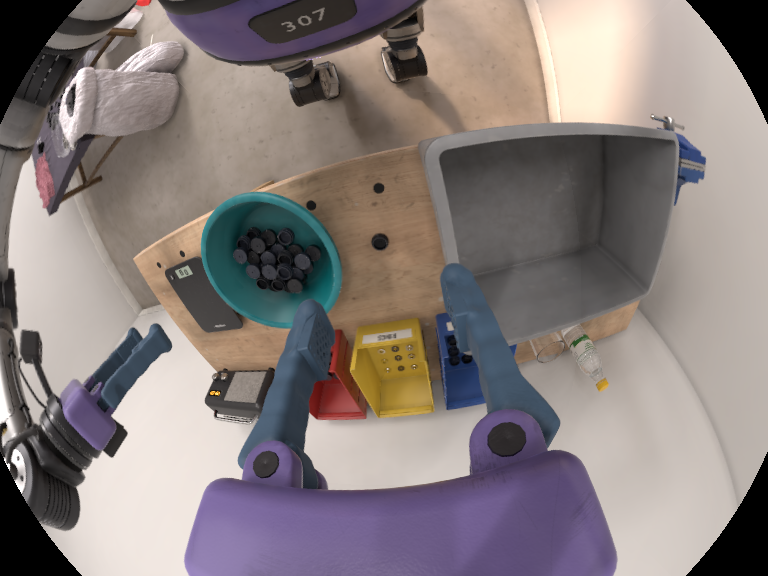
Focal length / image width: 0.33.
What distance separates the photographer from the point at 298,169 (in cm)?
115.6

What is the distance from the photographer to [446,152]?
34.5 cm

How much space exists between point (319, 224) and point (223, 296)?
25.6cm

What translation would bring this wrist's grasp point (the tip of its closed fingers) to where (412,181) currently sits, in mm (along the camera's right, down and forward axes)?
(46, -182, 244)

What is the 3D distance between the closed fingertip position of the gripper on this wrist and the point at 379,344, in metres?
0.388

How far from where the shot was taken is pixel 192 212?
126.1 centimetres

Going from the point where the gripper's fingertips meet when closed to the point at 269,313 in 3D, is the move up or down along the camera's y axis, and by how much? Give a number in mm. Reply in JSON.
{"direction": "down", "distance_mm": 41}

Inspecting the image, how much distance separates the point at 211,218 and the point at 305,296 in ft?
0.775

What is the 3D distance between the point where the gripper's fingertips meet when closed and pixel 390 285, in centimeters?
36.8

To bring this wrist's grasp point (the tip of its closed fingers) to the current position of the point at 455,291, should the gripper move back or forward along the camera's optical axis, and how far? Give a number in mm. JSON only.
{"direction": "back", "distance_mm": 27}

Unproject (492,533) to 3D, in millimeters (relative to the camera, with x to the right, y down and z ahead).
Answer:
(16, 37, 22)

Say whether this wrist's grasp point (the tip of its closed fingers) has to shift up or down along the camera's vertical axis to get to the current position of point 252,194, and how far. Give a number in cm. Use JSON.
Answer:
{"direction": "up", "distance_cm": 14.3}

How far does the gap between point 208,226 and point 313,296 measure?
0.236 meters

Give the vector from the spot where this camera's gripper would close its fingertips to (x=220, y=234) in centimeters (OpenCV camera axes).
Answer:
(-29.3, -10.6, 24.3)

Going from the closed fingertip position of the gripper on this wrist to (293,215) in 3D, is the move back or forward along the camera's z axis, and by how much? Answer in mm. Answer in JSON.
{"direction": "forward", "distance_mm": 278}

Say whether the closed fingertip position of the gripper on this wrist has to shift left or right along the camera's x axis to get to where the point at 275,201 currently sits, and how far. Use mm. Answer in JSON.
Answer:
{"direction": "left", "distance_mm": 152}

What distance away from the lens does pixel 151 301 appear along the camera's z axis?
174.2cm

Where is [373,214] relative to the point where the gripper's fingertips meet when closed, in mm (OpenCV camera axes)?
(-18, -135, 280)

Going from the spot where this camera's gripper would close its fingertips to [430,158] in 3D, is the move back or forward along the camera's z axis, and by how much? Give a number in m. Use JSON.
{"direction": "forward", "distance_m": 0.064}

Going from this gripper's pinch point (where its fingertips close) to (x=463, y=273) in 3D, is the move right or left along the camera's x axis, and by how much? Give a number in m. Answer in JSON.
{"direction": "right", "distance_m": 0.038}
